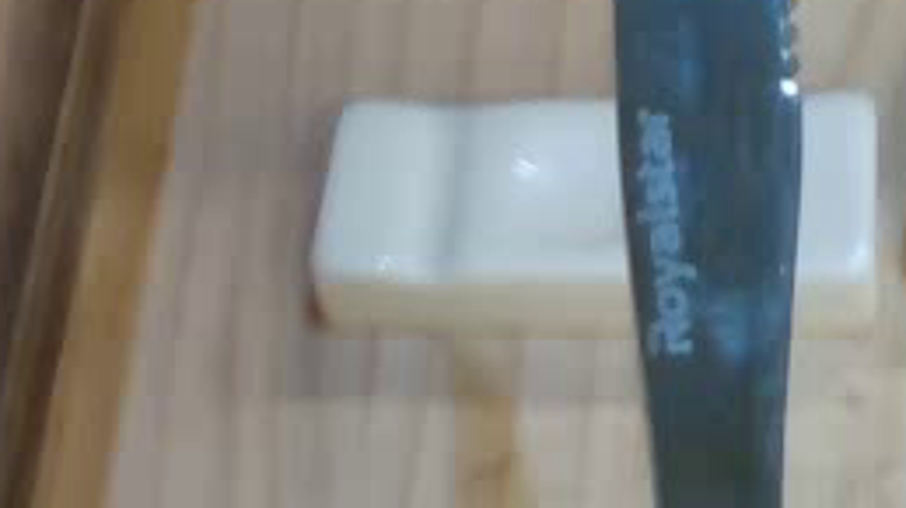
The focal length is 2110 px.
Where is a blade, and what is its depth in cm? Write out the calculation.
Pixel: (694, 26)
Opposite edges: (619, 179), (798, 172)
Size in the image = √((798 − 619)² + (179 − 172)²) = 179 px
True size ≈ 1.5 cm
Distance from the camera = focal length × true size ÷ size in the image = 2110 × 1.5 ÷ 179 = 17.7 cm
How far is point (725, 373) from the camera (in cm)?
17.5
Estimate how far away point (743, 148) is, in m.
0.17
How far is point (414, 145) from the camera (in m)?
0.41
